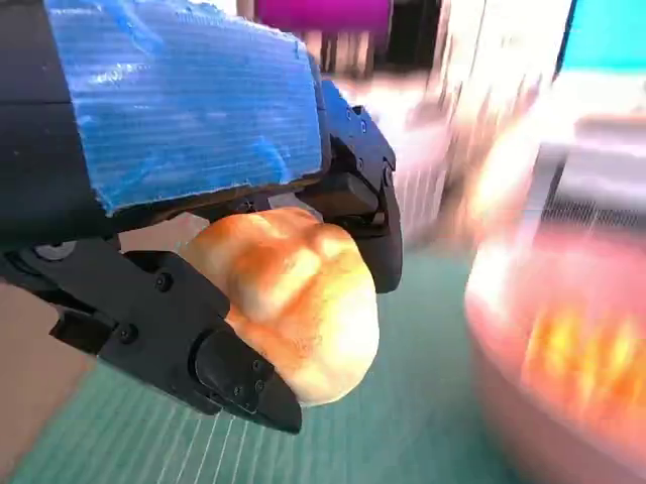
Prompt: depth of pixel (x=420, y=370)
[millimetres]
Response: 291 mm

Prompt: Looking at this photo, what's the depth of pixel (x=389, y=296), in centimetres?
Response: 37.8 cm

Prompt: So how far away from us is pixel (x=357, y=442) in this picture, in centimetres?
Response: 23.6 cm

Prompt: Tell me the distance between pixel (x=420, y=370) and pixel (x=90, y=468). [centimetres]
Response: 21.5 cm

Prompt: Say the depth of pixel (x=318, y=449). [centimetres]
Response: 23.0 cm

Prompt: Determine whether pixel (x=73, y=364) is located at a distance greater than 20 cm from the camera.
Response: yep

